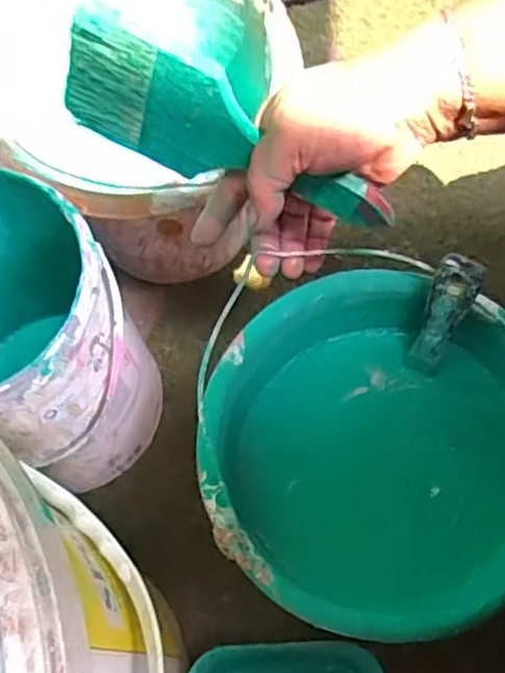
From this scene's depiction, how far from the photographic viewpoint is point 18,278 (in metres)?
0.613

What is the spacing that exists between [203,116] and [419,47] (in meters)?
0.115

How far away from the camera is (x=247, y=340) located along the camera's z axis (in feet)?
1.482

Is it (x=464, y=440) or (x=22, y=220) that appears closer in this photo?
(x=464, y=440)

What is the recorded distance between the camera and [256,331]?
1.489 ft

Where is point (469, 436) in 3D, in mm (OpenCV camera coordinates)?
(157, 74, 453)

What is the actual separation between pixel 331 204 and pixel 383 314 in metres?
0.113

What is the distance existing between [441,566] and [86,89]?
1.142ft

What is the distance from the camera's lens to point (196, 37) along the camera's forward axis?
0.670 metres

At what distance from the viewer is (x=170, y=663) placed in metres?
0.434

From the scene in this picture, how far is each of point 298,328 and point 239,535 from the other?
16.0 centimetres

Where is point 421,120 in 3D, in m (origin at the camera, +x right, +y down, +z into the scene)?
(0.089, -0.105, 0.360)

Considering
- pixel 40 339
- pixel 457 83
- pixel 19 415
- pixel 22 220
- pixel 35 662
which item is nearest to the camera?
pixel 35 662

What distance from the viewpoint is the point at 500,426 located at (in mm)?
446

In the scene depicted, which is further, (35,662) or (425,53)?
(425,53)

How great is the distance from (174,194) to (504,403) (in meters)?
0.276

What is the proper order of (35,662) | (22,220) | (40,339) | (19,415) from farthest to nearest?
1. (40,339)
2. (22,220)
3. (19,415)
4. (35,662)

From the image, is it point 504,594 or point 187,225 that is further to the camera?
point 187,225

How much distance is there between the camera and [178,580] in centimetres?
52.0

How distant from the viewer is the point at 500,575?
0.372 m

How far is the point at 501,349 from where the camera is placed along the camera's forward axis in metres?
0.456

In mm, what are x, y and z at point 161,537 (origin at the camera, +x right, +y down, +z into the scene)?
(-78, 176, 538)

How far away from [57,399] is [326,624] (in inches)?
9.13
